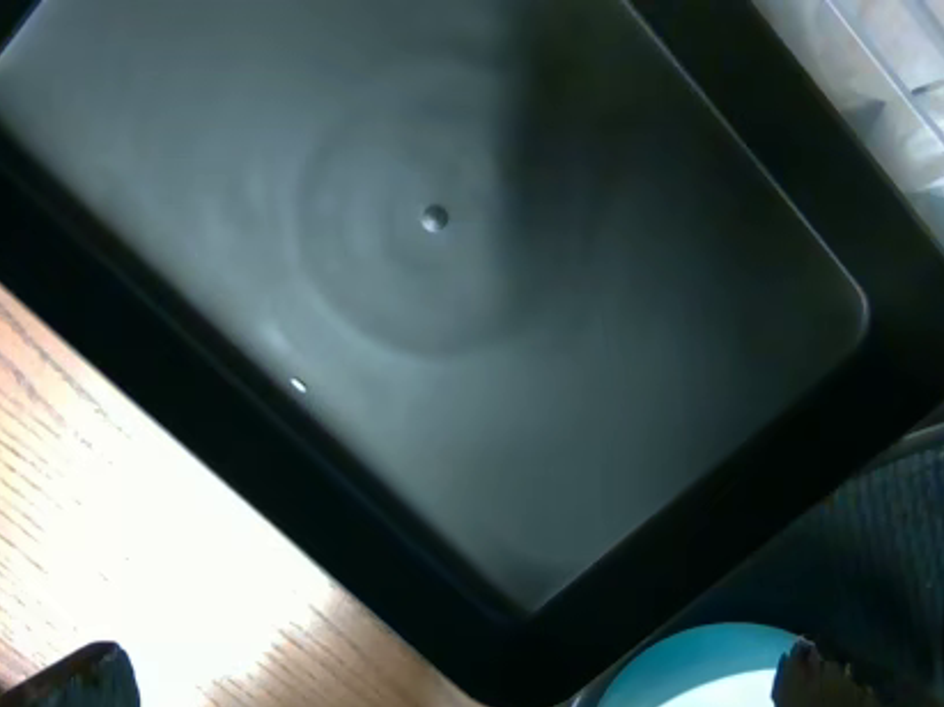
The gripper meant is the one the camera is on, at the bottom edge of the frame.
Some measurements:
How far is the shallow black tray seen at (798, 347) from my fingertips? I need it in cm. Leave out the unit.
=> 19.4
